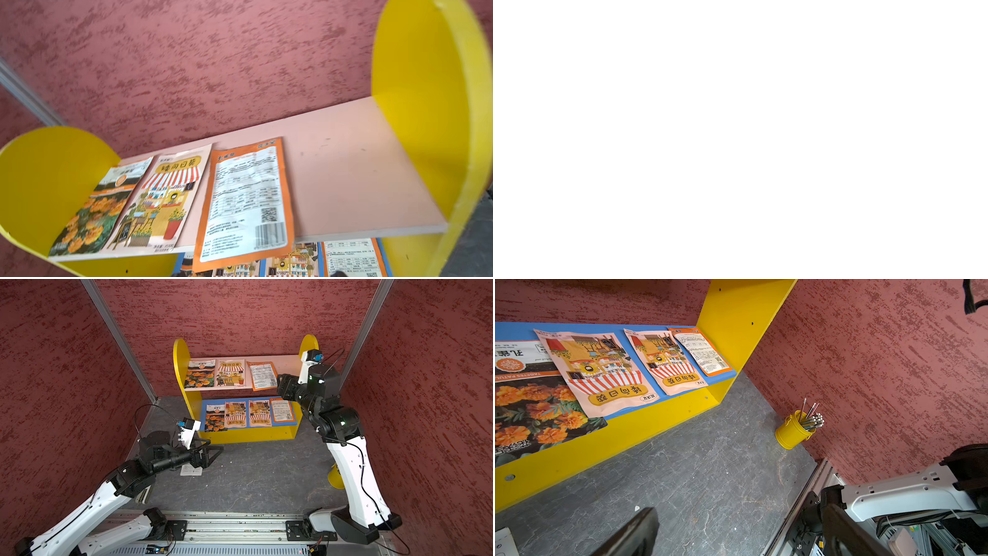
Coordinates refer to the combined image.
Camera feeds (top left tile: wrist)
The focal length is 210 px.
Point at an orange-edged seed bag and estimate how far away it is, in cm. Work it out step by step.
Location: (247, 202)
Edges: (202, 209), (290, 196)
Span in pixels = √((290 - 202)² + (209 - 196)²) = 89 px
True span ≈ 10.8 cm
Depth = focal length × true span / span in pixels = 210 × 10.8 / 89 = 25.5 cm
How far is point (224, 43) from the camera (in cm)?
42.9
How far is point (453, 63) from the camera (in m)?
0.128
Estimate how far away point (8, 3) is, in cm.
45.5
